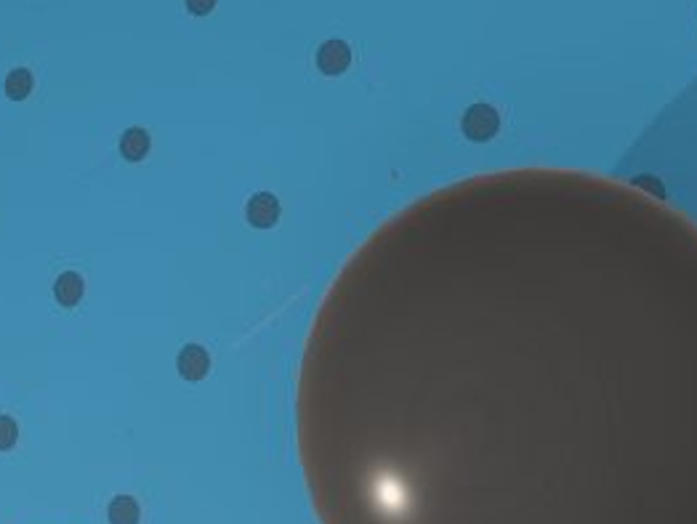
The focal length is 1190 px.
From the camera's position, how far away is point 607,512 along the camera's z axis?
13.2cm

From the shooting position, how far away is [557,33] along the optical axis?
0.20 m

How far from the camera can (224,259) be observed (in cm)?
22.1

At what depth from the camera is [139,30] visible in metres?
0.23

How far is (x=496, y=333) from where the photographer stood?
0.441ft
